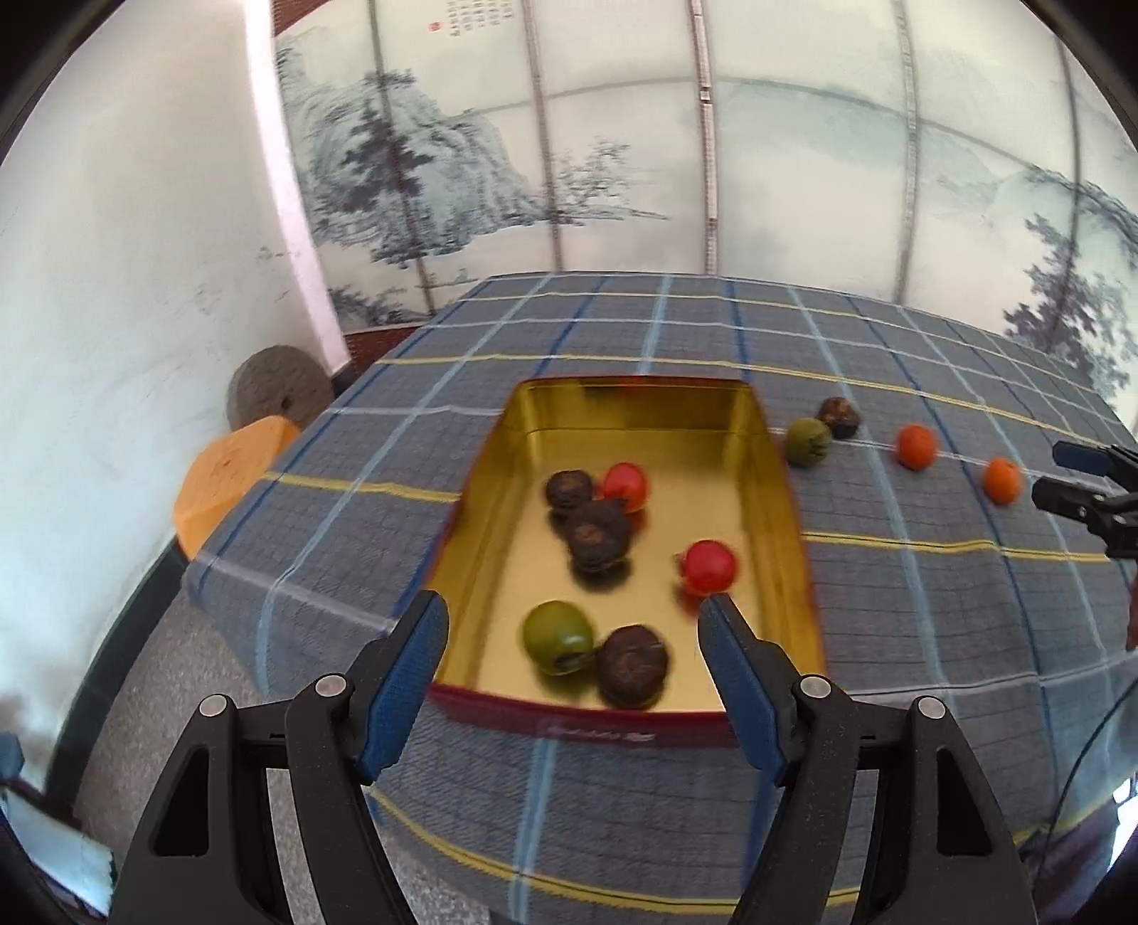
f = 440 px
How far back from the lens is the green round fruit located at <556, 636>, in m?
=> 0.183
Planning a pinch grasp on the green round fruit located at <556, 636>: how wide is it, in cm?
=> 3.3
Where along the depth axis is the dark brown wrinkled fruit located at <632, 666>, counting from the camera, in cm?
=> 17.7
